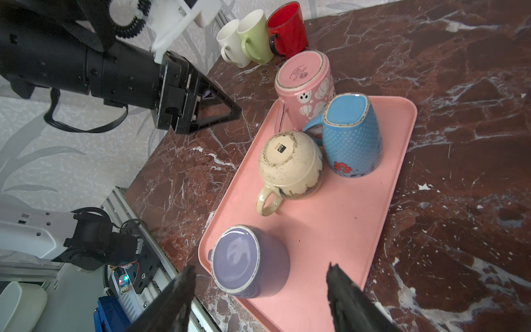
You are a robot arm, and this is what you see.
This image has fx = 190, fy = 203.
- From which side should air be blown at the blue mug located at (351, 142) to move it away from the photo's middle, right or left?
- left
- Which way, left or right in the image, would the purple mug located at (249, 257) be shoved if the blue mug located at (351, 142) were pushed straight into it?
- left
